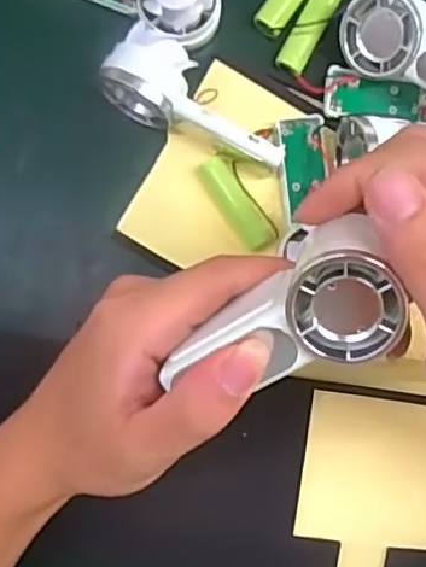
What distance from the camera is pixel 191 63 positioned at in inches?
13.86

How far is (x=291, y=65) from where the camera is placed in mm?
361

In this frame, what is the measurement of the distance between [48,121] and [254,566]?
0.851 feet

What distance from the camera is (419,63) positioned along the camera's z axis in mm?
333

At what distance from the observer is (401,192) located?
214 mm

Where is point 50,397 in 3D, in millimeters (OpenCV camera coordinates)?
(-63, 45, 281)

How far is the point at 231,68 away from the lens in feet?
1.20

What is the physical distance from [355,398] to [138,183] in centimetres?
15.7

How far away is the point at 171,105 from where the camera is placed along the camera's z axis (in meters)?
0.34

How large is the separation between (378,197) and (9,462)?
179mm

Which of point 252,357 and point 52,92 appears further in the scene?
point 52,92

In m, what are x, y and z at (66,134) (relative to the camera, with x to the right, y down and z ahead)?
(-0.072, -0.074, 0.369)

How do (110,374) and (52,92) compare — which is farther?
(52,92)

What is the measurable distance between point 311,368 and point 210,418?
0.13m

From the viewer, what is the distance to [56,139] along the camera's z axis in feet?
1.21

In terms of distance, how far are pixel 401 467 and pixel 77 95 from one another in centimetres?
25.3

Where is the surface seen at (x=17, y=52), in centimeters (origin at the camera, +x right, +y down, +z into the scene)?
(-9.6, -11.4, 37.1)

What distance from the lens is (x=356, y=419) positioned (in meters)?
0.36

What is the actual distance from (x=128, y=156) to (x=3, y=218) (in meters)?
0.07

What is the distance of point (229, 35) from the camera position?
0.37 meters

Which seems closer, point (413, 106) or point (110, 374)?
point (110, 374)
